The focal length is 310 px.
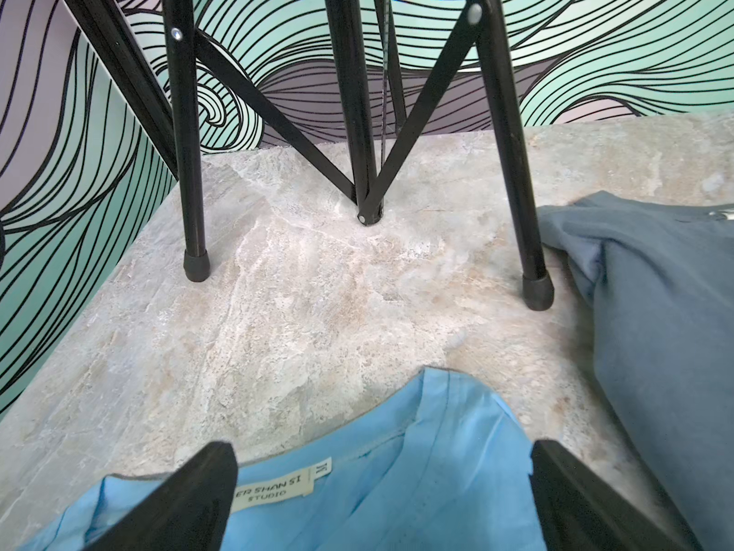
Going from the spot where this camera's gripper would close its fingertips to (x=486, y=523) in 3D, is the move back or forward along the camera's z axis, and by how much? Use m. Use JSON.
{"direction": "forward", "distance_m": 0.020}

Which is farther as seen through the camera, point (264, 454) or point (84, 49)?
point (84, 49)

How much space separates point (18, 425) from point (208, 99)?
34.1 cm

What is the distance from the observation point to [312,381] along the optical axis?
19.4 cm

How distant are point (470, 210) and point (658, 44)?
0.283 metres

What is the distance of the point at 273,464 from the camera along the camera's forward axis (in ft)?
0.527

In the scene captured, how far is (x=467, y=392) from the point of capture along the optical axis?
156 millimetres

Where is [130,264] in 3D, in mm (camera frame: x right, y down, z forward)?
(-215, -9, 293)

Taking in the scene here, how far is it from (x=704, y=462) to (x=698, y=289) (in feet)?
0.282

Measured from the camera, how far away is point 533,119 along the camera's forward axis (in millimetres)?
372

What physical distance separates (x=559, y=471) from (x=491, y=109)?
5.73 inches

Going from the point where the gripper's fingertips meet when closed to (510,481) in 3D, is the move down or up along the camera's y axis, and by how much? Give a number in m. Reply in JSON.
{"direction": "down", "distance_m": 0.029}

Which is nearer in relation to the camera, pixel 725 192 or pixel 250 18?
pixel 725 192

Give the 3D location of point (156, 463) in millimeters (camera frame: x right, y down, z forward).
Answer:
(-116, 97, 175)

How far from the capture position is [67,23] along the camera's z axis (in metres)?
0.305

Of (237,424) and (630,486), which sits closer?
(630,486)

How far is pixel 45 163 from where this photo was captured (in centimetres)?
28.4

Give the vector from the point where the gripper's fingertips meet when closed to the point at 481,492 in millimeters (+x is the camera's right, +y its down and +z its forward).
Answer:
(41, 31, 27)

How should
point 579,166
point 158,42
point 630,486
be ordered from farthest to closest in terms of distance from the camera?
point 158,42
point 579,166
point 630,486

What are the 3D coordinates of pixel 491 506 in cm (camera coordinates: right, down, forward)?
(4.9, 8.5, 11.8)

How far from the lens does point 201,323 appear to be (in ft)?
0.774

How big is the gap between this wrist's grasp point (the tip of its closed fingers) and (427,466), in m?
0.052

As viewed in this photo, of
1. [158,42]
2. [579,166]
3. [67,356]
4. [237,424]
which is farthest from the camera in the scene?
[158,42]

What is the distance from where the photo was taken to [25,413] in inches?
8.14

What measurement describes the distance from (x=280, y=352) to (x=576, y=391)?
0.181 metres

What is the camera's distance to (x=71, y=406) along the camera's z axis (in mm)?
205

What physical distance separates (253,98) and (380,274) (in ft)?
0.451
